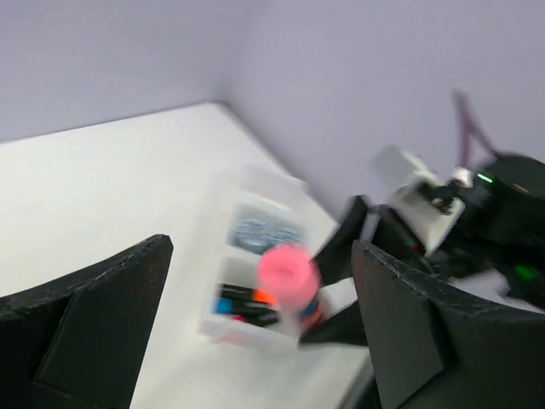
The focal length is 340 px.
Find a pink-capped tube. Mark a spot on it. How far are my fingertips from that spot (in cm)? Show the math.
Where the fingertips would meet: at (258, 245), depth: about 14.9 cm
Pink-capped tube: at (288, 274), depth: about 25.1 cm
Forward = object depth - fingertip depth = 25.1 - 14.9 = 10.2 cm
Right of the fingertips: about 1.8 cm
Down from the fingertips: about 3.4 cm
Distance = sqrt(forward^2 + right^2 + down^2) = sqrt(10.2^2 + 1.8^2 + 3.4^2) = 10.9 cm
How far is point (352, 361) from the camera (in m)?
0.603
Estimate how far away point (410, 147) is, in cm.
70.2
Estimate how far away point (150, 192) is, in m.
0.631
